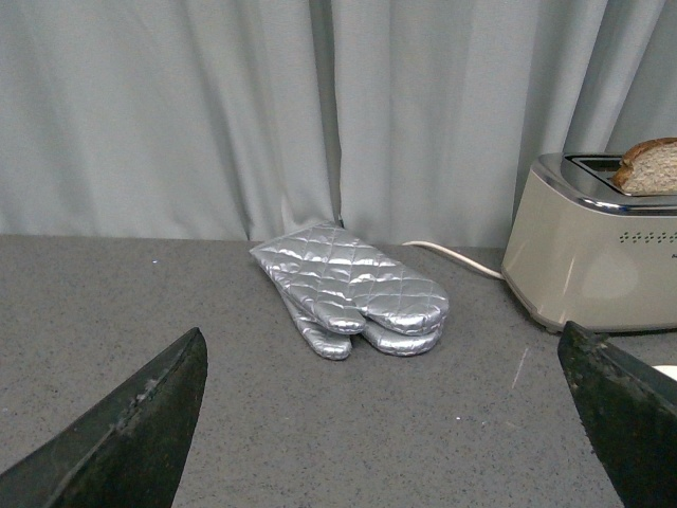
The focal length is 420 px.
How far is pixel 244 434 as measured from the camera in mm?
391

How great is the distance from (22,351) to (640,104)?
2.769 ft

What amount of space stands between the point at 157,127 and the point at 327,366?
407 mm

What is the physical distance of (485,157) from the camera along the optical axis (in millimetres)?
601

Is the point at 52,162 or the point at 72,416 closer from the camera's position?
the point at 72,416

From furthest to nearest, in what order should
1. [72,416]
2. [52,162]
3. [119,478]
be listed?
[52,162], [72,416], [119,478]

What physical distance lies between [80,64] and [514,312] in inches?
25.72

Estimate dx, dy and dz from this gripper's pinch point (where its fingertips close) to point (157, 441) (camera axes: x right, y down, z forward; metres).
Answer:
(-0.043, 0.014, -0.026)

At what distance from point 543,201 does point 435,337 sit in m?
0.200

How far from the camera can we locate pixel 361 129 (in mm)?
570

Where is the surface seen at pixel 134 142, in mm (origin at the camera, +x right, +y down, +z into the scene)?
(-291, -169, 601)

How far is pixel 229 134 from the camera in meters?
0.600

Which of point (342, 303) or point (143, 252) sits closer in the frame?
point (342, 303)

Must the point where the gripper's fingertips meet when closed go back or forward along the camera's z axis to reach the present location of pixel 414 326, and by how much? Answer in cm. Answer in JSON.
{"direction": "forward", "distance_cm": 36.3}

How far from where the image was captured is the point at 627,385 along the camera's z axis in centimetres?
7.8

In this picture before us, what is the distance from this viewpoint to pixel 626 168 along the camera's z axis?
444mm

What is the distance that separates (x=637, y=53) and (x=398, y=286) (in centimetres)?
41.9

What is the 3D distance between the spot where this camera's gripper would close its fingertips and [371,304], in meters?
0.400

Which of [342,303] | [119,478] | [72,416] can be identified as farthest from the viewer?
[342,303]

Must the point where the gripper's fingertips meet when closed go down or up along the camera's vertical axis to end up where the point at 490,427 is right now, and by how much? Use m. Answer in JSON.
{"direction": "down", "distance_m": 0.141}

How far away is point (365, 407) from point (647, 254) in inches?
13.19

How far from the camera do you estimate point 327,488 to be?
35.0 centimetres

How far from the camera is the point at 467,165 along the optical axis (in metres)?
0.611

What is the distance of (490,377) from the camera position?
0.459 meters

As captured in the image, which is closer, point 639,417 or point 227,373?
point 639,417

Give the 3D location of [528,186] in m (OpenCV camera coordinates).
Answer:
(0.235, -0.091, 0.519)

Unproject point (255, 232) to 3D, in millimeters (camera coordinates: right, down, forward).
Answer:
(-133, -45, 681)
